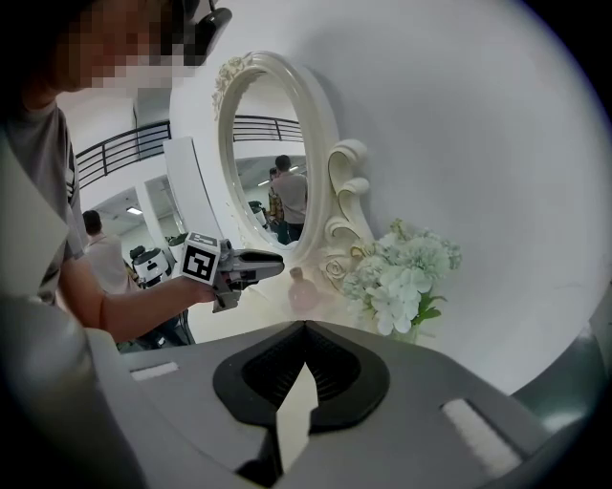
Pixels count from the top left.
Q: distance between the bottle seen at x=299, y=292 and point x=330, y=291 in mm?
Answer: 80 mm.
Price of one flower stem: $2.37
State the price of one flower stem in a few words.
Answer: $2.37 per stem
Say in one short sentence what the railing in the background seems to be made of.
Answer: The railing seems to be made of metal.
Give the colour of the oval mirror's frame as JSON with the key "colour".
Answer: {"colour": "cream"}
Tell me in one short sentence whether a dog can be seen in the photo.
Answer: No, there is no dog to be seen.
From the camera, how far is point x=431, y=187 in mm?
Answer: 170 mm.
